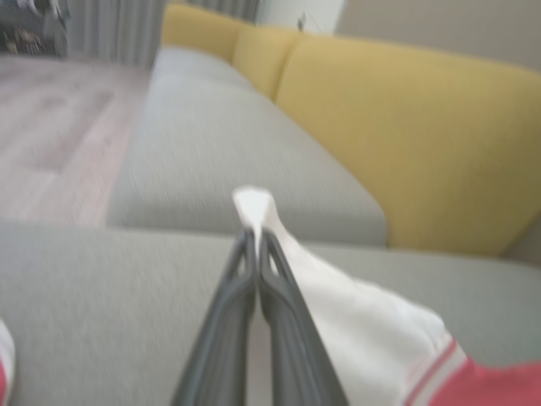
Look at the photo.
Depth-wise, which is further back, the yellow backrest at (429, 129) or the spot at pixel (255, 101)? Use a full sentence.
Between the yellow backrest at (429, 129) and the spot at pixel (255, 101), the one lying at greater depth is the spot at pixel (255, 101).
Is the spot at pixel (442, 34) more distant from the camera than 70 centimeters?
Yes.
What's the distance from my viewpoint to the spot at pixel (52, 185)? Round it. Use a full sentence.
As far as I can tell, the spot at pixel (52, 185) is 88 centimeters from the camera.
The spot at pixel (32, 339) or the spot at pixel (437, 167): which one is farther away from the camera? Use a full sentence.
In terms of distance to the camera, between the spot at pixel (32, 339) and the spot at pixel (437, 167) the larger belongs to the spot at pixel (437, 167).
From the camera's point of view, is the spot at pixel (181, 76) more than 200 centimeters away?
No.
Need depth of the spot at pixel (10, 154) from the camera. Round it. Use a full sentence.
From where the picture was taken, the spot at pixel (10, 154) is about 95 centimeters away.
